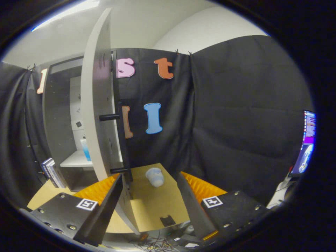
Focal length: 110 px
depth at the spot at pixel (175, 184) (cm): 70.5
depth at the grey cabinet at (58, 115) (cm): 41.8
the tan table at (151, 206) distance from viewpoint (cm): 48.5
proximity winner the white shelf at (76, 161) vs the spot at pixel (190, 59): white shelf at (76, 161)
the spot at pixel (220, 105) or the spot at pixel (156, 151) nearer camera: spot at pixel (220, 105)
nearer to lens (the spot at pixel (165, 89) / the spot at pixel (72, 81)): spot at pixel (72, 81)
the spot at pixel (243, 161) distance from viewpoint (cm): 75.1
